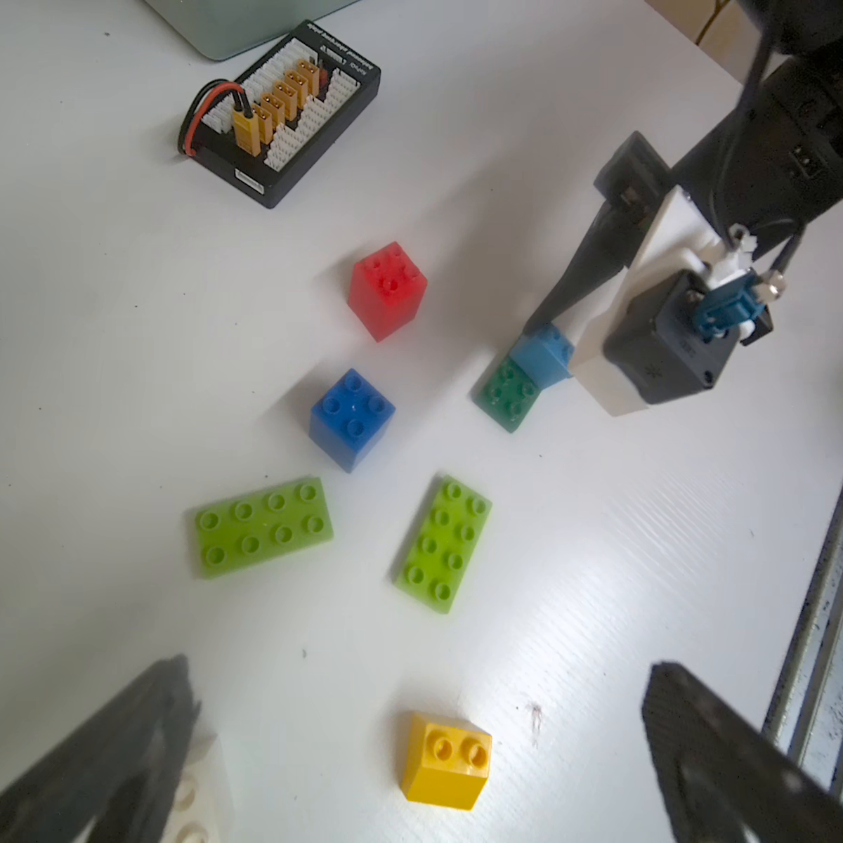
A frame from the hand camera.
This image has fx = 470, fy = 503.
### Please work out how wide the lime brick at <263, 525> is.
Best guess: 31 mm.

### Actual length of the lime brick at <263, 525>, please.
Best guess, 62 mm.

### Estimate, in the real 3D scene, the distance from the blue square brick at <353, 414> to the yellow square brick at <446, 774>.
Looks like 156 mm.

